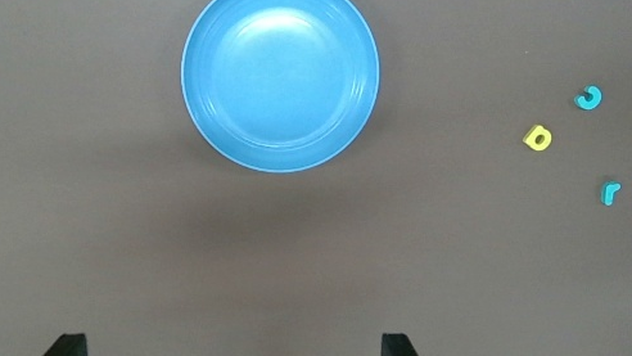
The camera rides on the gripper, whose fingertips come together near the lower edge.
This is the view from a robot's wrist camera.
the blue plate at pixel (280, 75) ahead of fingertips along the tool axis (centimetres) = 36.2
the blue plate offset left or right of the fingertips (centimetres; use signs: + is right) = 2.3
